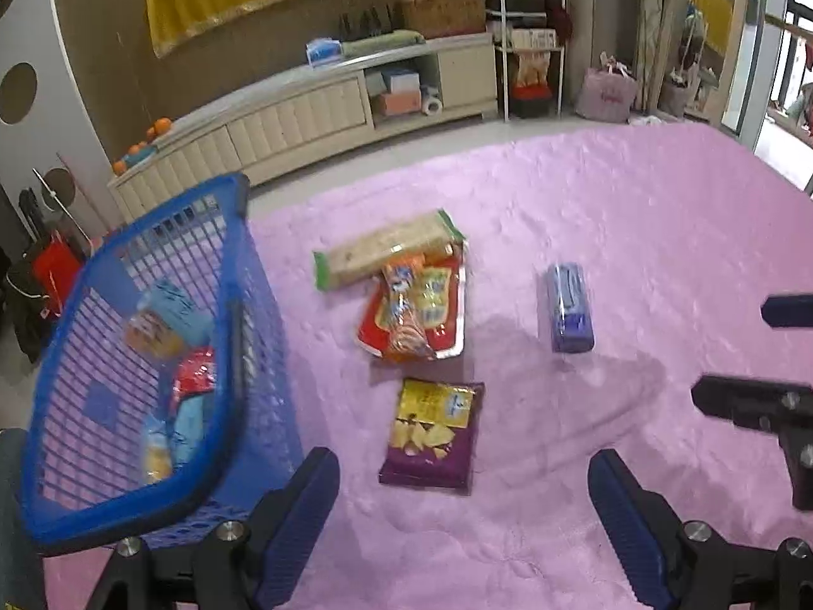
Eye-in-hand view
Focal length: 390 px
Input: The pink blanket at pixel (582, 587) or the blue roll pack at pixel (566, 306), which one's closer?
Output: The pink blanket.
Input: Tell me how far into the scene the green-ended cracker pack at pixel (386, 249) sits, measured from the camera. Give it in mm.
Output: 320mm.
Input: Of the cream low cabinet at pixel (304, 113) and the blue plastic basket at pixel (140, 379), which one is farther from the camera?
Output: The cream low cabinet.
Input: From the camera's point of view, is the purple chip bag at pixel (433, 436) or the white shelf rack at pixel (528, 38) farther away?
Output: The white shelf rack.
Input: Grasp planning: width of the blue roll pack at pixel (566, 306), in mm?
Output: 31mm.
